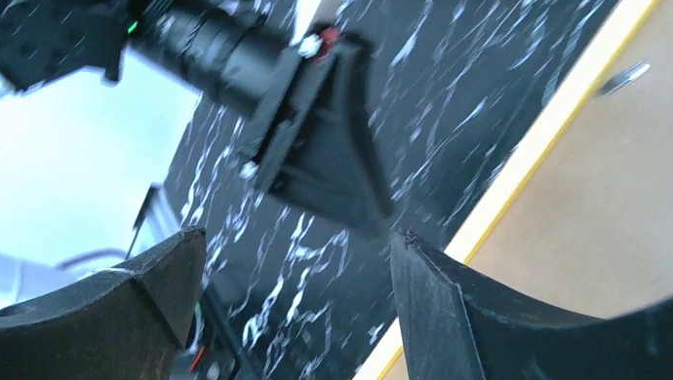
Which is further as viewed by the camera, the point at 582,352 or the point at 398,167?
the point at 398,167

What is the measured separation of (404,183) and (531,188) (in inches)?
3.99

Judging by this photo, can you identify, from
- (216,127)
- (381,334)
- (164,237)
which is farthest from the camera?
(164,237)

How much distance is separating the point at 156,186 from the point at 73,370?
723 millimetres

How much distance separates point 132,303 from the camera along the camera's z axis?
8.7 cm

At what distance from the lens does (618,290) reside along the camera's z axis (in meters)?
0.23

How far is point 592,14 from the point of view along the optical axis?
272 millimetres

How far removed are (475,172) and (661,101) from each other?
112mm

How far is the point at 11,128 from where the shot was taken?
0.57 m

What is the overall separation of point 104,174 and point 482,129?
0.61 m

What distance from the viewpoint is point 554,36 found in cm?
28.7

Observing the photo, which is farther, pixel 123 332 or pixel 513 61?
pixel 513 61

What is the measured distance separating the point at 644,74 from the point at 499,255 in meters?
0.13

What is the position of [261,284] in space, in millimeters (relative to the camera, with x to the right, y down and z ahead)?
(-82, 102, 458)

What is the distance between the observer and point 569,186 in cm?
26.0

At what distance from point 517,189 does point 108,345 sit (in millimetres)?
258

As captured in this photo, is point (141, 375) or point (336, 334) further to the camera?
point (336, 334)

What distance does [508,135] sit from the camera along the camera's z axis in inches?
11.64

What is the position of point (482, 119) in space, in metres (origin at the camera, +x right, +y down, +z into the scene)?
(0.105, -0.052, 0.312)

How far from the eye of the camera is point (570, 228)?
25.7cm

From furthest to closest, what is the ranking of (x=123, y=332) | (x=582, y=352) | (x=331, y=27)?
(x=331, y=27), (x=123, y=332), (x=582, y=352)

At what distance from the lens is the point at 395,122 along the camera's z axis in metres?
0.37

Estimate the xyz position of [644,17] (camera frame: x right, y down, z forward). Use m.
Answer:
(0.174, -0.098, 0.244)
